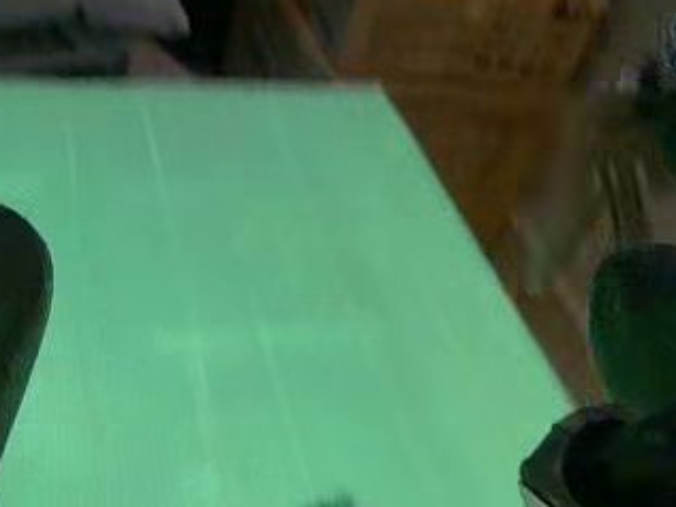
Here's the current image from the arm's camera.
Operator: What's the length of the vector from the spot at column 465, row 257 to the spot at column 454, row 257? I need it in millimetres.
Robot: 6mm
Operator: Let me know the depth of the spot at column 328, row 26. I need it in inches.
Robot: 39.1in
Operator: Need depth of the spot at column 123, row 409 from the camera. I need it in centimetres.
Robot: 32.8cm
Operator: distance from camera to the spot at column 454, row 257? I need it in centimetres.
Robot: 43.8cm
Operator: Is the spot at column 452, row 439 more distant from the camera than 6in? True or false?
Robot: true
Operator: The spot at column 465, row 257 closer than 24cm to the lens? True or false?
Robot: false
